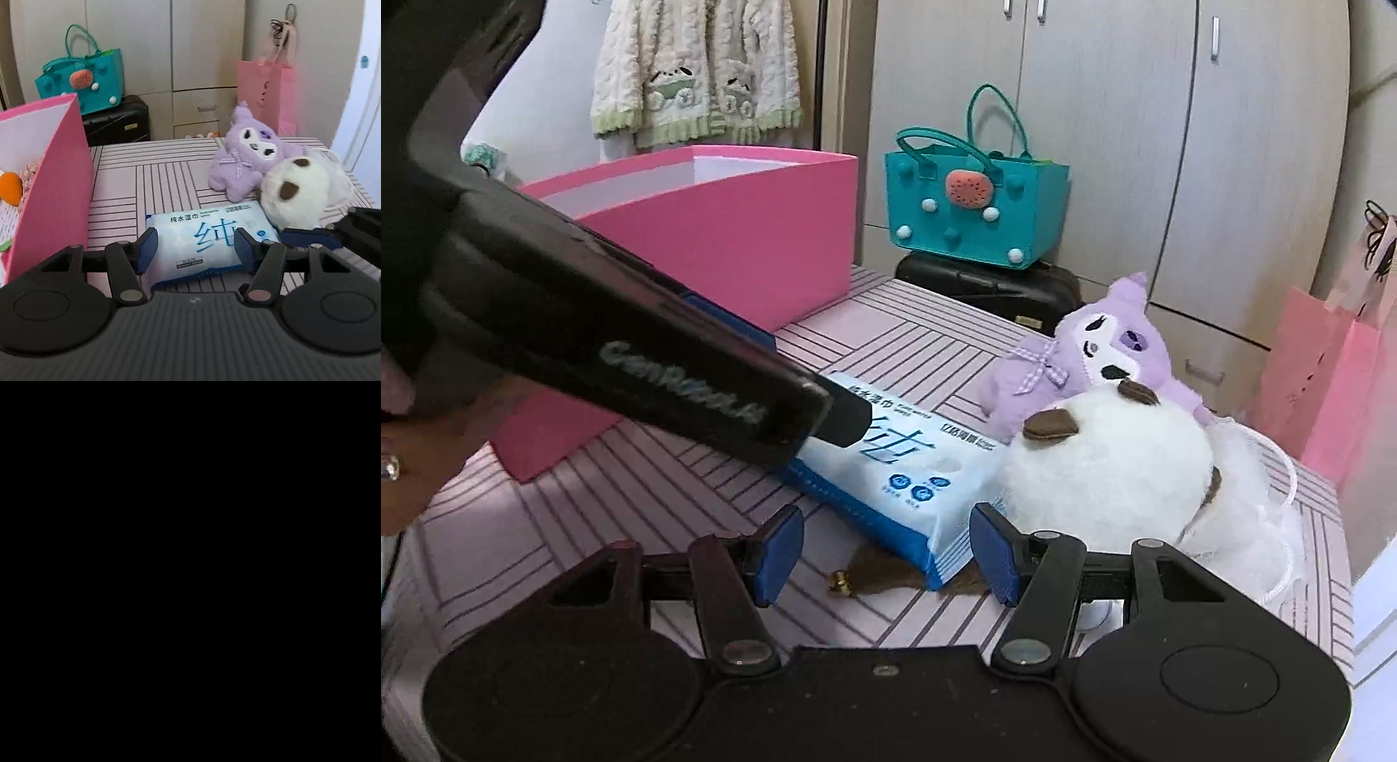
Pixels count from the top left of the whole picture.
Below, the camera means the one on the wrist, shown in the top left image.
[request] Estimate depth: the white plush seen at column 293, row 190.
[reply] 185 millimeters
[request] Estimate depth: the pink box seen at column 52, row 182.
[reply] 134 millimeters
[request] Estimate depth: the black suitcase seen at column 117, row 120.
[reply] 723 millimeters
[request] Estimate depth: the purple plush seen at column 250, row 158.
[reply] 232 millimeters
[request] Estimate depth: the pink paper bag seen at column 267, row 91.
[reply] 662 millimeters
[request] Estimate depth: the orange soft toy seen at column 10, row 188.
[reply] 204 millimeters
